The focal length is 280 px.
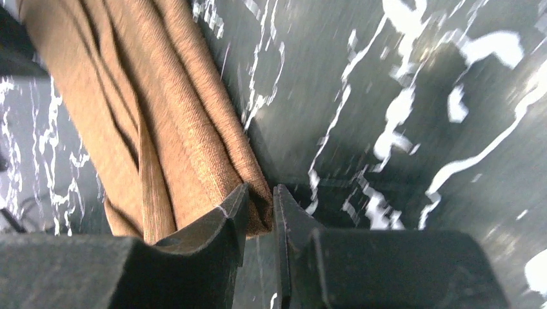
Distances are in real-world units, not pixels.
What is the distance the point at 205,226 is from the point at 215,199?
0.215 feet

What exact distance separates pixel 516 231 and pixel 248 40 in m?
0.140

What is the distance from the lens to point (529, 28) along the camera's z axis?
8.8cm

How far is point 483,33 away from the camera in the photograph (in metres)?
0.094

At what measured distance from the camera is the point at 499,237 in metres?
0.105

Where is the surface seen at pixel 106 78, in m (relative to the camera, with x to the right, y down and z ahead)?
(-0.122, -0.058, 0.202)

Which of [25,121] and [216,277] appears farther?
[25,121]

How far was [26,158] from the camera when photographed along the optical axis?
0.355m

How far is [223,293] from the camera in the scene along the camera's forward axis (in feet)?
0.291

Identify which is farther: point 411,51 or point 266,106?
point 266,106

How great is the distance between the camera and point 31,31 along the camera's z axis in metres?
0.234

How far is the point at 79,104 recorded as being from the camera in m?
0.228

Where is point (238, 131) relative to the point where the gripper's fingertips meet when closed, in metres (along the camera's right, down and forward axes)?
(-0.011, -0.032, 0.004)

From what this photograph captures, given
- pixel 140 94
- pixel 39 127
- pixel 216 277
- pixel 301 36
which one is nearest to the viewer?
pixel 216 277

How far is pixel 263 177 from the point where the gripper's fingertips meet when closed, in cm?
0.8

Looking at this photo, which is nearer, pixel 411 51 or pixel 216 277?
pixel 216 277

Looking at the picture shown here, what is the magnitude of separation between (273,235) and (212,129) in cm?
7.0

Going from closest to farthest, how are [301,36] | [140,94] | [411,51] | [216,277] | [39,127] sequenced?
[216,277]
[411,51]
[301,36]
[140,94]
[39,127]

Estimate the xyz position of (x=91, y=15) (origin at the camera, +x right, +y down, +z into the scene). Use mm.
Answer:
(-132, -103, 200)

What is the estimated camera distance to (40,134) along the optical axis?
0.313m

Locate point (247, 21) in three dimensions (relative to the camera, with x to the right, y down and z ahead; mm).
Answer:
(-14, -69, 141)

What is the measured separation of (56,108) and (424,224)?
33.2cm

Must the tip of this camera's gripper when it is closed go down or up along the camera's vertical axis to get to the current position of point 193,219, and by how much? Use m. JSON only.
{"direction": "down", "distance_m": 0.023}

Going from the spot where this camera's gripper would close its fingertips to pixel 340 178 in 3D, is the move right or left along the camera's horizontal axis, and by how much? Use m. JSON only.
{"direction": "right", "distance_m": 0.040}

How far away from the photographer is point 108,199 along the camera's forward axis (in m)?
0.235

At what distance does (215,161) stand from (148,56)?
0.076 meters

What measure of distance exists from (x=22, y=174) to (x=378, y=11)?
474 millimetres
